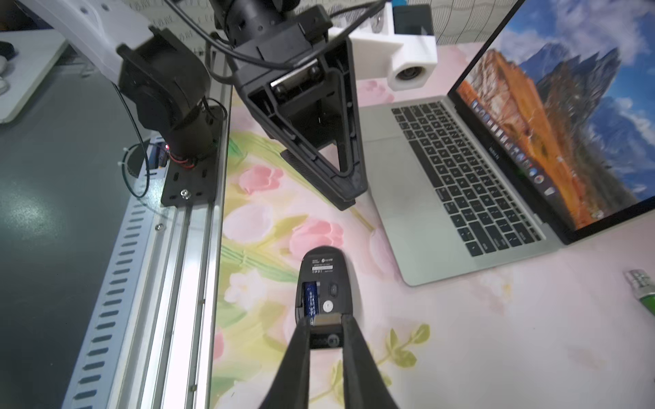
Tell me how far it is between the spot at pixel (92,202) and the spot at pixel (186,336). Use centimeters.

approximately 23.9 cm

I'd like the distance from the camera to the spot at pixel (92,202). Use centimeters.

approximately 32.4 cm

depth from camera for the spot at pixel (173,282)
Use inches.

approximately 10.8 in

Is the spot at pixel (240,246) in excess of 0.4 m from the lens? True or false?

false

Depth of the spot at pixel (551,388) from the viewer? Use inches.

approximately 8.9 in

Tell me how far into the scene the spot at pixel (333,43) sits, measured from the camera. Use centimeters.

approximately 11.9 cm

